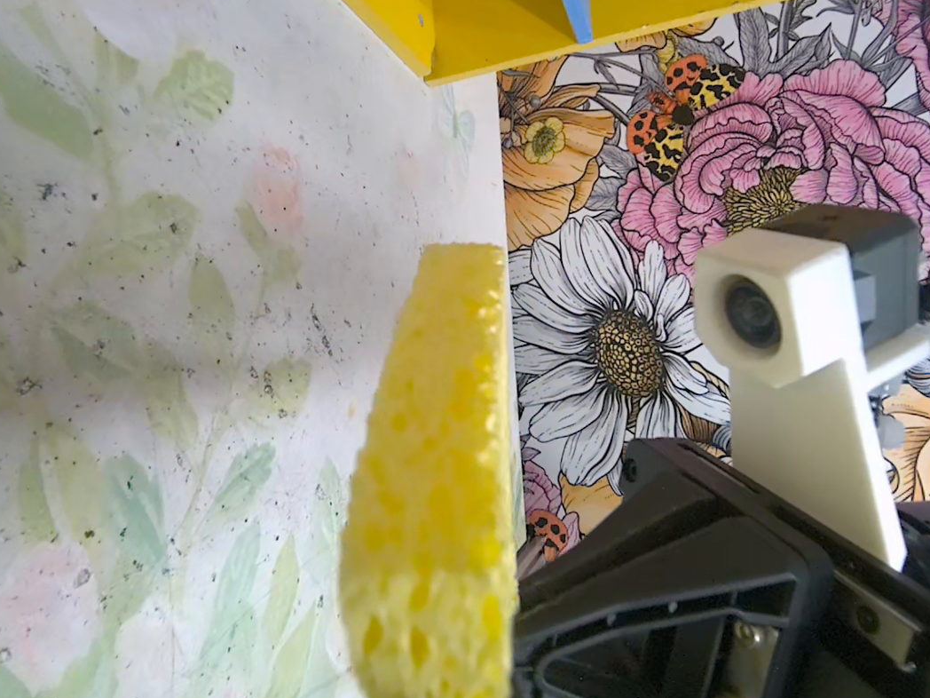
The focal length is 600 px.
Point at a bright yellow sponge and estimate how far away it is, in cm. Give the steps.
Position in the image: (426, 547)
Edge pixels: (350, 502), (513, 502)
Span in pixels = 513 - 350 = 163 px
Actual span ~ 1.7 cm
Depth = focal length * actual span / span in pixels = 600 * 1.7 / 163 = 6.3 cm
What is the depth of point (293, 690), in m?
0.283
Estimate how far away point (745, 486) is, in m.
0.181
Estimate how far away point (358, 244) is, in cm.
38.3
